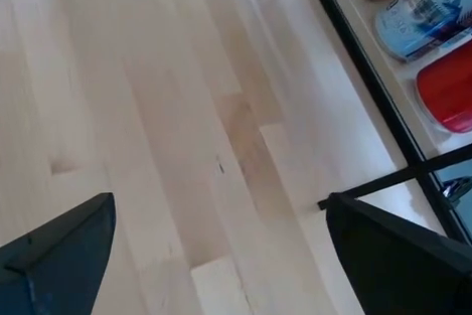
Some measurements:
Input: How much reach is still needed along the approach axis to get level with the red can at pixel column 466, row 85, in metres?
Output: Approx. 0.153 metres
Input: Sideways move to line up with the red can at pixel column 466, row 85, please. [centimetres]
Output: 19.4 centimetres to the right
